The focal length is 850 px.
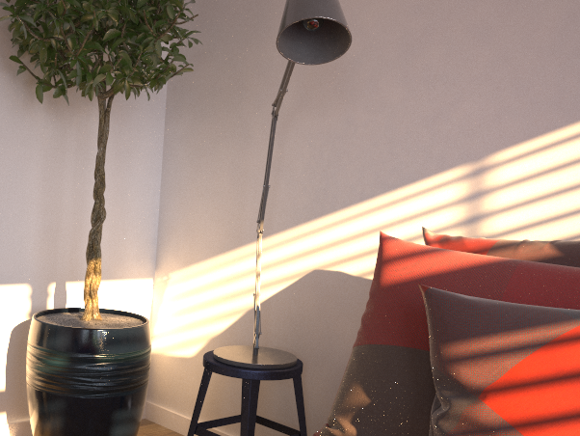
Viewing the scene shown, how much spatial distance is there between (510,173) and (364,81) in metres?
0.62

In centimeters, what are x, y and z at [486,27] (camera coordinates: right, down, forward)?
(57, -56, 258)

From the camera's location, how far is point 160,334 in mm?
3606

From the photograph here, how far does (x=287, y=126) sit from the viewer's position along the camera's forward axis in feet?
10.2

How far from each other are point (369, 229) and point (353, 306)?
269mm

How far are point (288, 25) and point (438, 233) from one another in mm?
759

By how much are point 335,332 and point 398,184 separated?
559 millimetres

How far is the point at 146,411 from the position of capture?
3643 mm

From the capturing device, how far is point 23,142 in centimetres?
313

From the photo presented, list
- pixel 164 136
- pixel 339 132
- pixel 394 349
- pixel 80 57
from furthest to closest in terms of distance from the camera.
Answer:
pixel 164 136 → pixel 339 132 → pixel 80 57 → pixel 394 349

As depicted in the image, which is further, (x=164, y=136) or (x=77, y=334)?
(x=164, y=136)

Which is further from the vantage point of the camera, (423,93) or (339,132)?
(339,132)

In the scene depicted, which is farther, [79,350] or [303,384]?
[303,384]

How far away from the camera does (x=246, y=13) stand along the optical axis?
3272mm

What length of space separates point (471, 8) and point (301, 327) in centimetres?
121

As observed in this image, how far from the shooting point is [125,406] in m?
2.87

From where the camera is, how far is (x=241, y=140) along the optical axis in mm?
3282

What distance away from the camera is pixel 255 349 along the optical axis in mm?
2821

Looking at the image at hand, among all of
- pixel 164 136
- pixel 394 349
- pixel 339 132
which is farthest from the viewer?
pixel 164 136

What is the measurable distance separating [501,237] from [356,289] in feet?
1.83

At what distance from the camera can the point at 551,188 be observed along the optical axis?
2431 millimetres

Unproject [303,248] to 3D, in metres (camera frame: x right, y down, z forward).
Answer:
(0.05, 0.11, 3.05)

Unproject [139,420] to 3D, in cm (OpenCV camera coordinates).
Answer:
(-53, 72, 297)
